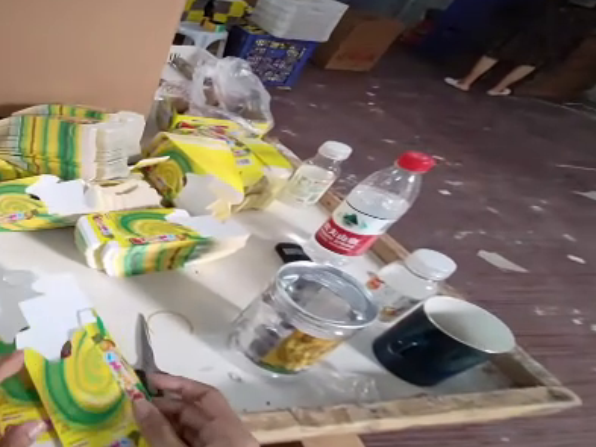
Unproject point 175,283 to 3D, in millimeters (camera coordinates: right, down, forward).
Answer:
(-141, 102, 603)

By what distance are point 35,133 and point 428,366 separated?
53.6cm

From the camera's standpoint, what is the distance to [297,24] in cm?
288.3

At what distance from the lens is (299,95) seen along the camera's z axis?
3425mm

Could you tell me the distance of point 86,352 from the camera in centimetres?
35.1

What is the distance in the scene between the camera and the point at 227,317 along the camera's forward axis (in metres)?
0.595

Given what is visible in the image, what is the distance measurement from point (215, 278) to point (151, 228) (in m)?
0.157

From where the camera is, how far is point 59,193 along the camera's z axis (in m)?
0.500

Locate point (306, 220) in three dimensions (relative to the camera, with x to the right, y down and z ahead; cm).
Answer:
(1.0, -0.9, 83.9)

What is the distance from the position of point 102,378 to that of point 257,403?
0.691 ft

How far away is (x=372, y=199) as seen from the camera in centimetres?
68.2

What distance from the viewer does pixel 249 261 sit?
2.283ft

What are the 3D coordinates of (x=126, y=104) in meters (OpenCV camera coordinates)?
(-0.243, -0.246, 0.698)

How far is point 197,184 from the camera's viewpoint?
0.629 metres

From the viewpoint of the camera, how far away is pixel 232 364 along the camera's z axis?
54.2cm
